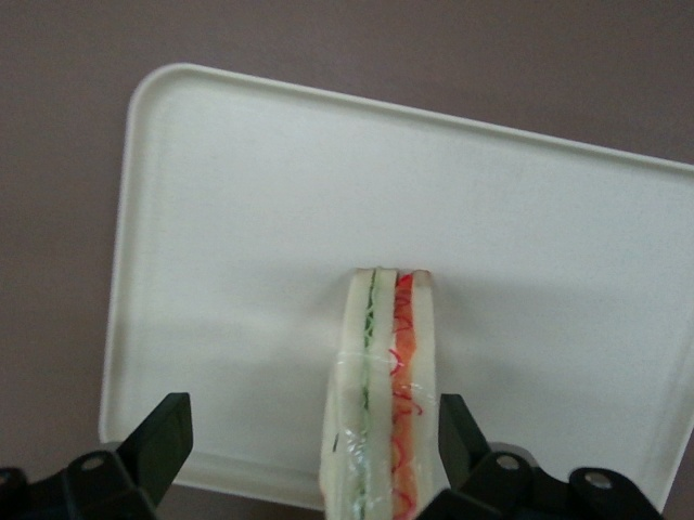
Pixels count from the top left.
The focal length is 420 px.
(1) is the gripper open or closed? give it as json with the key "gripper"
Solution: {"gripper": "open"}
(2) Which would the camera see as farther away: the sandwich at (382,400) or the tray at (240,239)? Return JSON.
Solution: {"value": "tray"}
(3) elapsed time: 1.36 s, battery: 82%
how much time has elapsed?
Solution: 1.36 s have elapsed.
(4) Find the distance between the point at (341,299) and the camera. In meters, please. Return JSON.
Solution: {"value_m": 0.27}
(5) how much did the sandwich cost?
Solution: can't tell from the photo
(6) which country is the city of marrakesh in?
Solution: morocco
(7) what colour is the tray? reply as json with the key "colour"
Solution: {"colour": "white"}
